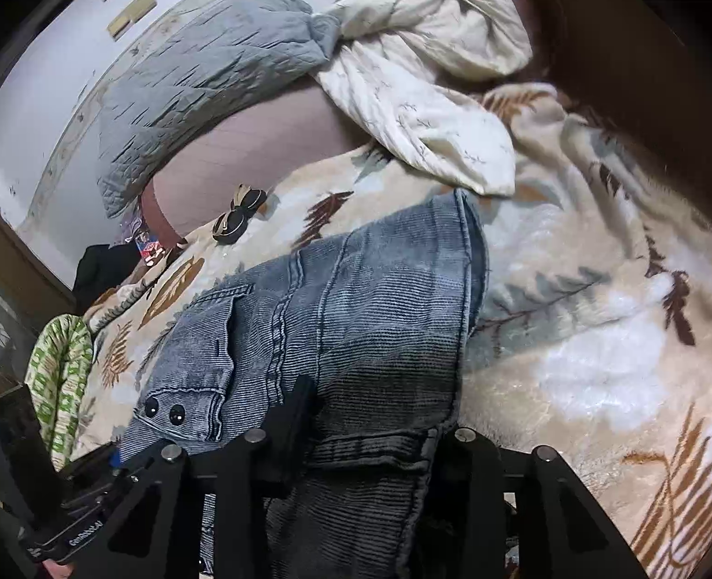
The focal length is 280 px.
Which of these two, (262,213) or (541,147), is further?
(262,213)

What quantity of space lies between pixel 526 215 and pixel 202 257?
44.7cm

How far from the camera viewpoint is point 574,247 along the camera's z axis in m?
0.172

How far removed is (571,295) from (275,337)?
0.638 ft

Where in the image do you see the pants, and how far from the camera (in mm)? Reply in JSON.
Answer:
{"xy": [357, 326], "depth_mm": 134}

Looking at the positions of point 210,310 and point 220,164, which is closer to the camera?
point 210,310

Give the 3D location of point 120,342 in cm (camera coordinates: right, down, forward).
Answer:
(-44.4, 9.0, 38.5)

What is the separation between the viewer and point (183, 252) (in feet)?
1.508

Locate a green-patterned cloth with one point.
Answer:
(58, 376)

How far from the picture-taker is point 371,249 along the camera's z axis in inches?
6.58

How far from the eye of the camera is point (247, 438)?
0.072 m

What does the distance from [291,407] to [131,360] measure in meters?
0.415

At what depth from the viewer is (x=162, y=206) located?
48.6 centimetres

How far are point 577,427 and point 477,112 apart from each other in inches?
13.64

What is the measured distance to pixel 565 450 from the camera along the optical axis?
0.095 meters

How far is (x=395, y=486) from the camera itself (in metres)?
0.073

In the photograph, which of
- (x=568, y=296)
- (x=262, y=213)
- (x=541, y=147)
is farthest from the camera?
(x=262, y=213)

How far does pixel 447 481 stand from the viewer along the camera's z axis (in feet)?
0.209

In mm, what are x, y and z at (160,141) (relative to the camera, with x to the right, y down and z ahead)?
(-387, -305, 402)
